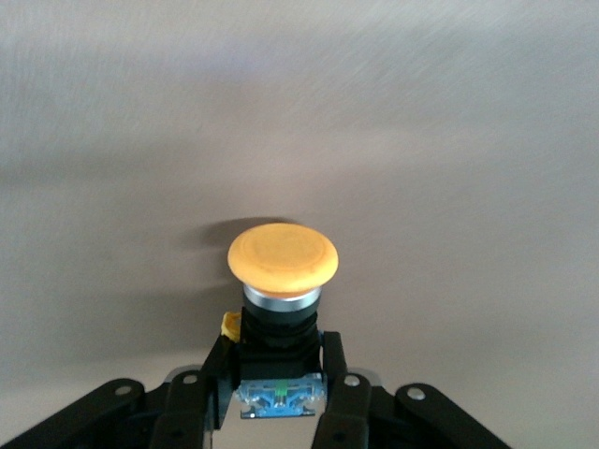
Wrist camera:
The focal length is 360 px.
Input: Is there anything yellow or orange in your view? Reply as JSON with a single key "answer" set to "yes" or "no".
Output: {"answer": "yes"}
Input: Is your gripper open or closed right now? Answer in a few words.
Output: Closed around an object
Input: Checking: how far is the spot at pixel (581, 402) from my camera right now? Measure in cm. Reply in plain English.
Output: 22.4 cm or so.
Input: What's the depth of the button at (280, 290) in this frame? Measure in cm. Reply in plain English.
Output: The depth is 11.9 cm.
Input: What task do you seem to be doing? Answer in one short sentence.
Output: I seem to be holding or moving a push button with my gripper.
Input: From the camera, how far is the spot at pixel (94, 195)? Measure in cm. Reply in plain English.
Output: The depth is 13.1 cm.
